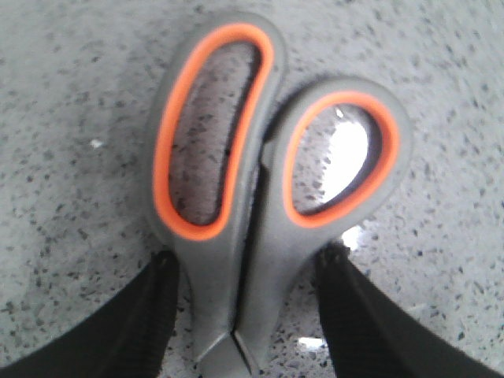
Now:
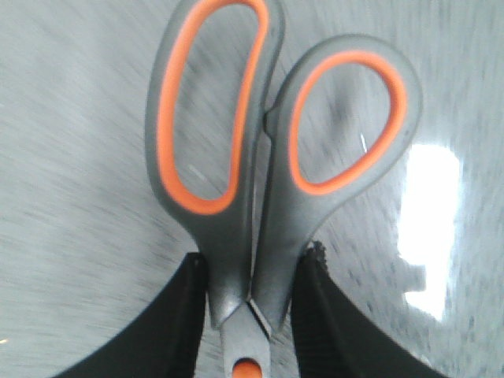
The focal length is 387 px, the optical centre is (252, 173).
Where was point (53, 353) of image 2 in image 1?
out of view
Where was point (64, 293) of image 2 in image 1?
out of view
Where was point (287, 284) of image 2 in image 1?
moved
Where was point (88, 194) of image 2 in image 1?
out of view
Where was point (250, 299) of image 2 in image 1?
moved
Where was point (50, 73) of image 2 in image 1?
out of view
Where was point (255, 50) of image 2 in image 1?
moved
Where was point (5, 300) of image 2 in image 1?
out of view
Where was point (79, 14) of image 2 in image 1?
out of view
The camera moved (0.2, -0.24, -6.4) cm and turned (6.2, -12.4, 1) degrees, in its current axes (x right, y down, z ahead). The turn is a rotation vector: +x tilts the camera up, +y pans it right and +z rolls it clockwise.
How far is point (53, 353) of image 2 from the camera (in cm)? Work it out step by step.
Same point in image 1: out of view, so can't triangulate
Depth ≈ 20.0 cm
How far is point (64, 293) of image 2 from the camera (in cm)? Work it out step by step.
Same point in image 1: out of view, so can't triangulate
Depth ≈ 20.0 cm
